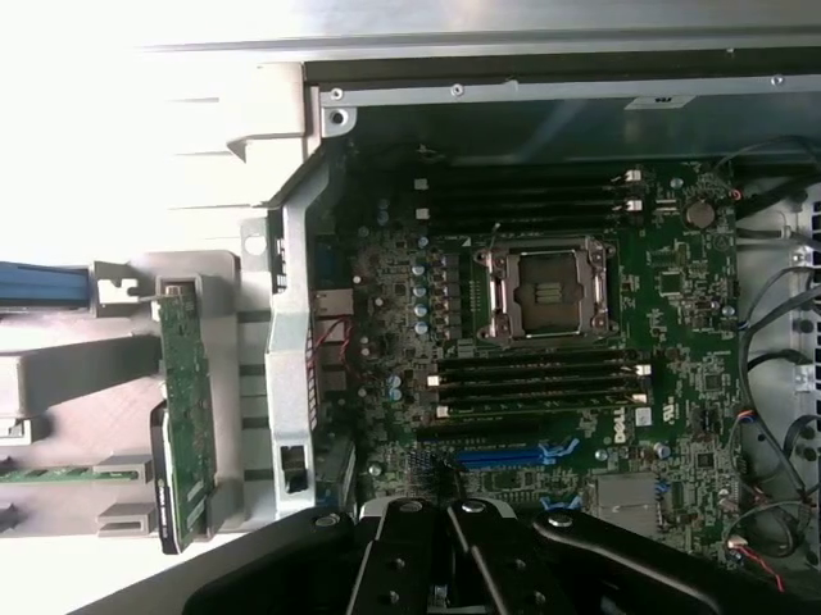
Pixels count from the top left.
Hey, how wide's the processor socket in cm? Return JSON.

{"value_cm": 8.4}

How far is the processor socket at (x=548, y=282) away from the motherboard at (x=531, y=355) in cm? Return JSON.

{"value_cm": 5.3}

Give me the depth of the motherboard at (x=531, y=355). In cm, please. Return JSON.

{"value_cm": 36.0}

